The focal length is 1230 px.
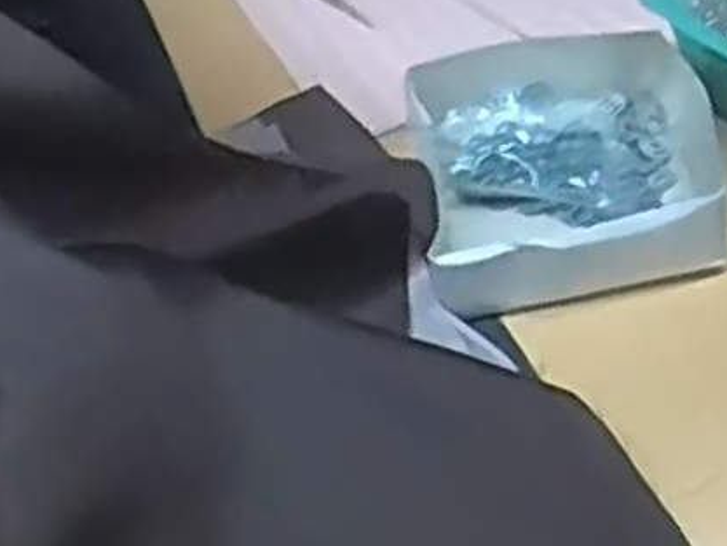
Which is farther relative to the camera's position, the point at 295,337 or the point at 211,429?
the point at 295,337

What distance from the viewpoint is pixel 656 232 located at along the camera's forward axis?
1.646 feet

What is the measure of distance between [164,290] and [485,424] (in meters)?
0.13

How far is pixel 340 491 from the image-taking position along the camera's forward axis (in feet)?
1.35

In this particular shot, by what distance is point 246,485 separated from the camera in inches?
15.91

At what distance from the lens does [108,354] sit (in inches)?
16.46

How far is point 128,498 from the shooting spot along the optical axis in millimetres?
378

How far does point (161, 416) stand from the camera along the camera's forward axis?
408 millimetres

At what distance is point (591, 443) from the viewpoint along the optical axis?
446 millimetres

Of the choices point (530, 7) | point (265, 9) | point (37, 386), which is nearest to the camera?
point (37, 386)

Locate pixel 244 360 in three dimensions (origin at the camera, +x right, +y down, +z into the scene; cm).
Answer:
(-4.1, 3.2, 45.0)

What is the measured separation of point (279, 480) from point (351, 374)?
0.208ft

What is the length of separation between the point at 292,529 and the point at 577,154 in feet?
0.82

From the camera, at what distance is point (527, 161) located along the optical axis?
1.839ft

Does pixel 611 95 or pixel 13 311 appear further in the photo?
pixel 611 95

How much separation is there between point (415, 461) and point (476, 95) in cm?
23.9

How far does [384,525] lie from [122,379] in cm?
9.7

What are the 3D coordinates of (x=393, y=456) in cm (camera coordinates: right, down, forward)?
(1.1, 6.4, 42.7)

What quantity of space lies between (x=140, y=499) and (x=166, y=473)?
0.01 metres

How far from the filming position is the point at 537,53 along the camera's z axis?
606 millimetres

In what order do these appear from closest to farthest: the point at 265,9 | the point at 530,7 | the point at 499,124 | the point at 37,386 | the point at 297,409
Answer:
1. the point at 37,386
2. the point at 297,409
3. the point at 499,124
4. the point at 265,9
5. the point at 530,7

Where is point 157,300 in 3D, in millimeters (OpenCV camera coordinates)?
(-73, 11, 460)

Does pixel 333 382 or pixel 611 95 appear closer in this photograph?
pixel 333 382
